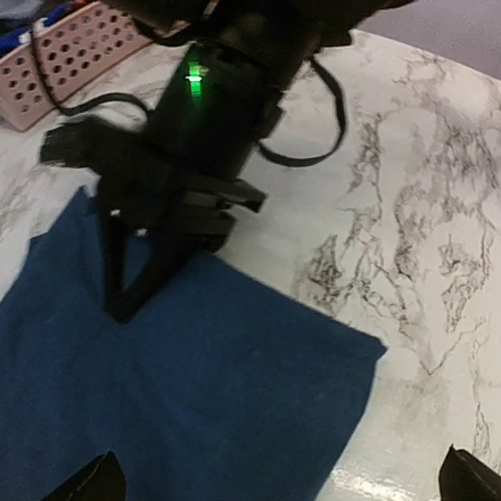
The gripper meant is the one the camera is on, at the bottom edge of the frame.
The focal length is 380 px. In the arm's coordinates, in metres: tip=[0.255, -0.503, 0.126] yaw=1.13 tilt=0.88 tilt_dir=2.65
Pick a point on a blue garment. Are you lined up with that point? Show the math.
Blue garment: pixel (227, 399)
Going straight down, the gripper lands at: (272, 467)
Gap right in the image ≈ -0.024 m
Gap up in the image ≈ 0.037 m
Image right, in the arm's axes = (cos(yaw), sin(yaw)) = (cos(1.13), sin(1.13)) = (0.427, 0.904)
Image up, in the arm's axes = (-sin(yaw), cos(yaw)) = (-0.904, 0.427)
Move = gap right × image right + gap up × image up = -0.024 × (0.427, 0.904) + 0.037 × (-0.904, 0.427) = (-0.044, -0.006) m
Target = tip + move = (0.255, -0.503) + (-0.044, -0.006) = (0.211, -0.509) m
Distance to move = √((-0.044)² + (-0.006)²) = 0.044 m
Lined up (within 0.02 m)? 0.044 ≥ 0.02, so no
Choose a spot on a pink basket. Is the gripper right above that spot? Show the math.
Pink basket: pixel (87, 42)
Going straight down, the gripper lands at: (272, 467)
Gap right in the image ≈ -0.179 m
Gap up in the image ≈ 0.342 m
Image right, in the arm's axes = (cos(yaw), sin(yaw)) = (cos(1.13), sin(1.13)) = (0.427, 0.904)
Image up, in the arm's axes = (-sin(yaw), cos(yaw)) = (-0.904, 0.427)
Move = gap right × image right + gap up × image up = -0.179 × (0.427, 0.904) + 0.342 × (-0.904, 0.427) = (-0.386, -0.016) m
Target = tip + move = (0.255, -0.503) + (-0.386, -0.016) = (-0.131, -0.519) m
Distance to move = √((-0.386)² + (-0.016)²) = 0.386 m
Lined up (within 0.02 m)? 0.386 ≥ 0.02, so no
